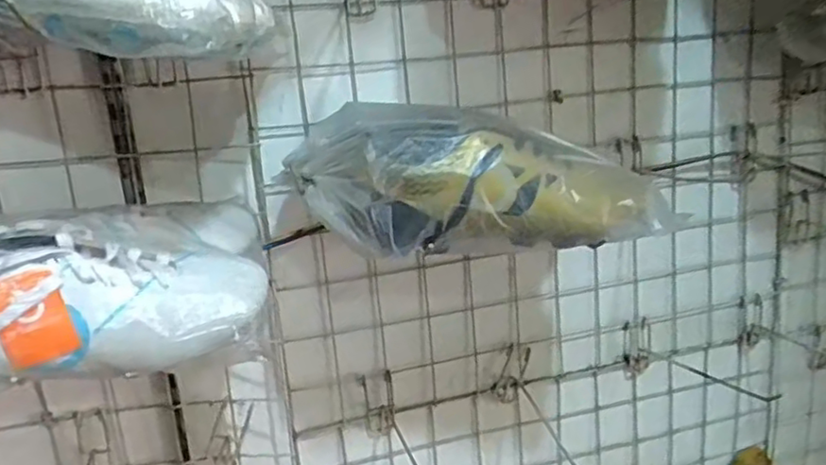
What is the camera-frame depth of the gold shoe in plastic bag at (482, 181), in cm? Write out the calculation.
Opposite edges: (274, 178), (650, 181)
True size across the view ≈ 29.2 cm
Apparent size = √((650 - 274)² + (181 - 178)²) = 376 px
Focal length ≈ 650 px
Depth = focal length · true size / apparent size = 650 · 29.2 / 376 = 50.5 cm
